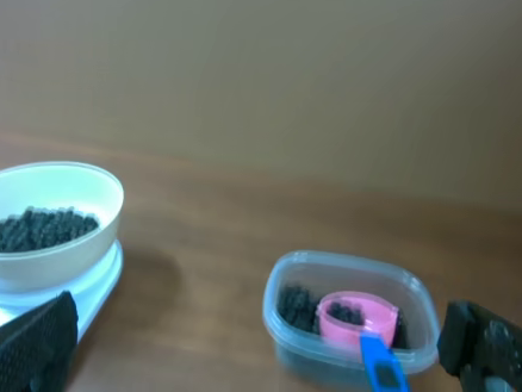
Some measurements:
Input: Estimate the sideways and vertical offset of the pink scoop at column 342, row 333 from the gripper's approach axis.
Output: 0.07 metres to the right; 0.20 metres down
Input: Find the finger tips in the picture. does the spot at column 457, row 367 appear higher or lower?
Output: lower
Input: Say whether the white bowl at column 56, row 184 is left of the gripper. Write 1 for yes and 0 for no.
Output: 1
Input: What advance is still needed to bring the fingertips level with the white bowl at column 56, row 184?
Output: 0.35 metres
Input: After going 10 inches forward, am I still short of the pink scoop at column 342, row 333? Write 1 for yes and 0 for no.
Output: 0
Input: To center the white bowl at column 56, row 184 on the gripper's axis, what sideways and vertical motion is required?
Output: 0.26 metres to the left; 0.13 metres down
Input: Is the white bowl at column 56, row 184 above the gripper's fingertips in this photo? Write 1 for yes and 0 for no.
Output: 1
